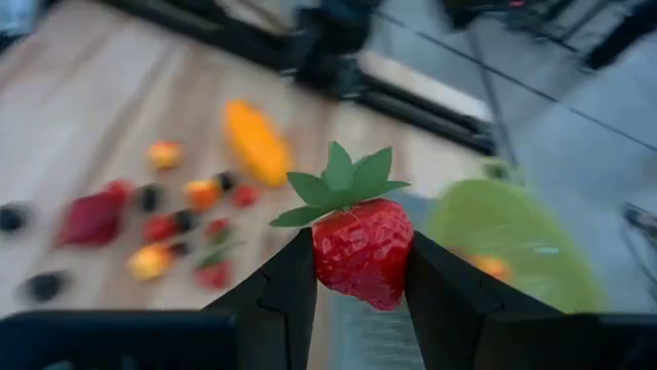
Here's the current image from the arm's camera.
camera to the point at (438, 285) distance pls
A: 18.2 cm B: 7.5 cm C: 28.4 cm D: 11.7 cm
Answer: B: 7.5 cm
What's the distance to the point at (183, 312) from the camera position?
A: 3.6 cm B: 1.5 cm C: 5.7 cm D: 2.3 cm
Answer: A: 3.6 cm
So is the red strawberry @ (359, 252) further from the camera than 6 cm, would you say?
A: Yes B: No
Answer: A: Yes
